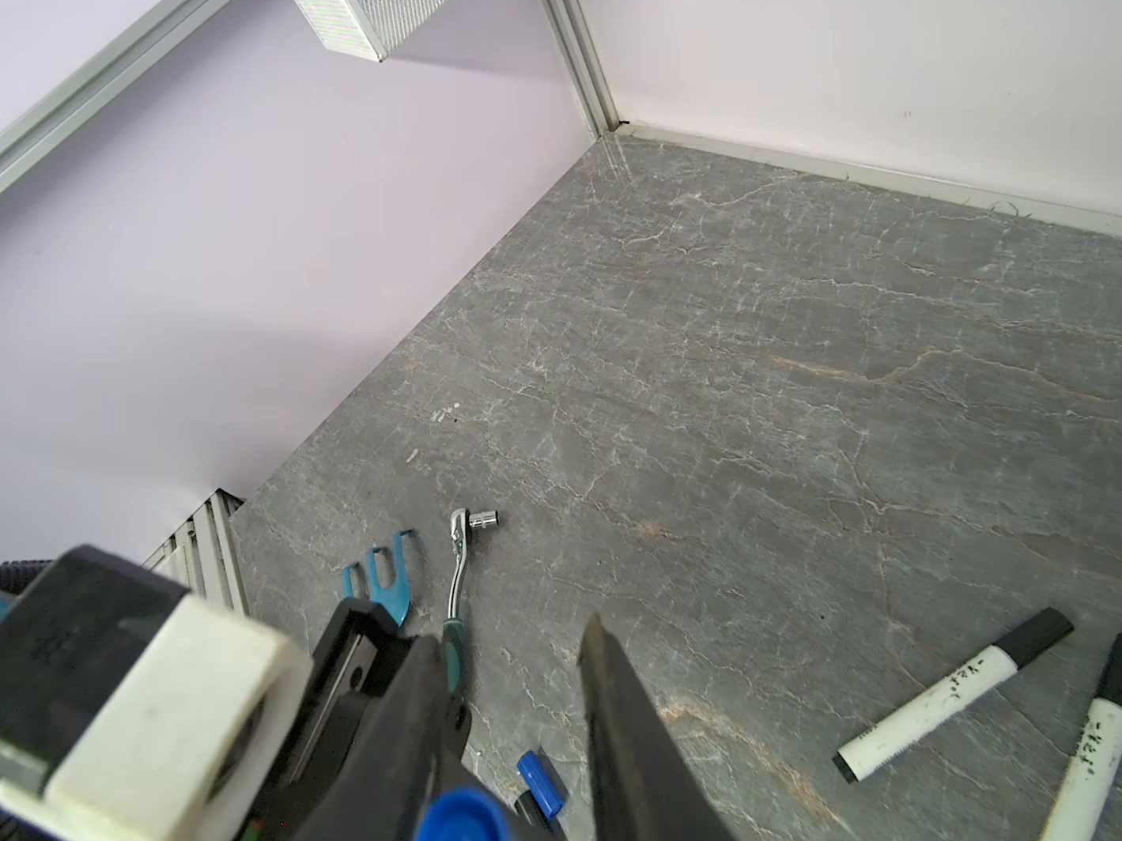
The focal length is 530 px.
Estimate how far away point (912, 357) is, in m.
0.39
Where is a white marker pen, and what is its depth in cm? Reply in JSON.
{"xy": [1030, 639], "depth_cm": 27.5}
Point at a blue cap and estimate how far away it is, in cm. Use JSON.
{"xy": [466, 824], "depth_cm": 7.7}
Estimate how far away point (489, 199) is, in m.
0.74
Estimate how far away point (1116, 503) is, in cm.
29.6
